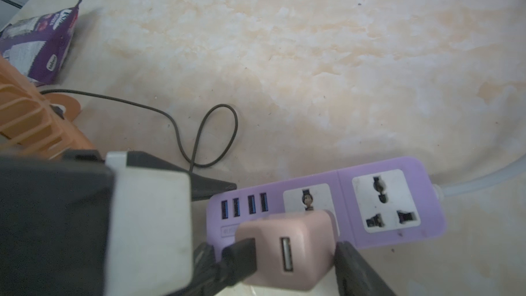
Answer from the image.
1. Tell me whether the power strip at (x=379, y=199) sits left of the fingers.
no
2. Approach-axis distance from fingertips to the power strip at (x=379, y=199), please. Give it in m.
approx. 0.027 m
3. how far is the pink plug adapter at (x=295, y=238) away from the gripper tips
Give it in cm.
approx. 2.1 cm
